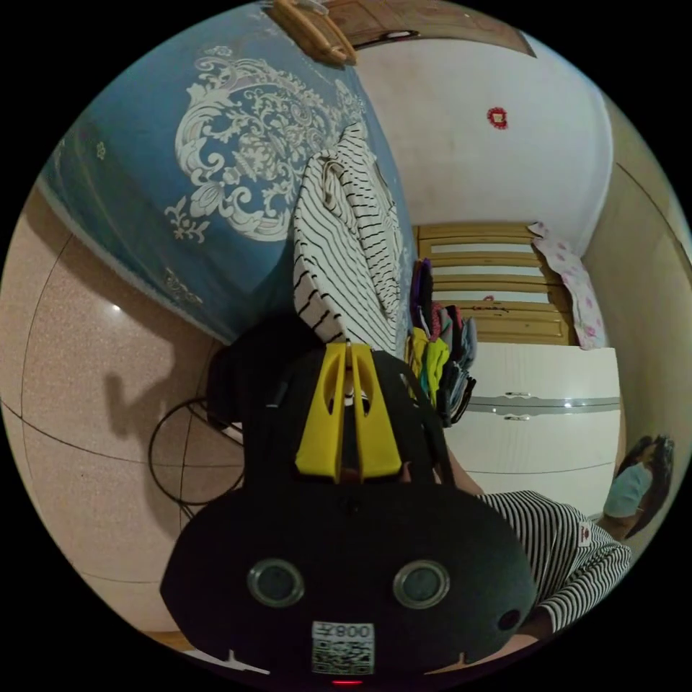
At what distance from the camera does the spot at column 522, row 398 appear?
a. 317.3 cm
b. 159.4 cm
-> b. 159.4 cm
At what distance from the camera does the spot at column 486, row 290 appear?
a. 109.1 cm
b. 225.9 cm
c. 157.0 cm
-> b. 225.9 cm
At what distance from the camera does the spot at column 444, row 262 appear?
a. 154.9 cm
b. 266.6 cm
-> b. 266.6 cm
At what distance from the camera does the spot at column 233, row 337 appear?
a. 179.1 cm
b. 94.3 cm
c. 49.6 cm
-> c. 49.6 cm
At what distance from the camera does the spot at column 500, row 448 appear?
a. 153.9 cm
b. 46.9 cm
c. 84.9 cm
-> a. 153.9 cm
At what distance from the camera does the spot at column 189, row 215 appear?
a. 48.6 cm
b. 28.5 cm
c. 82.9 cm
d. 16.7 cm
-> d. 16.7 cm
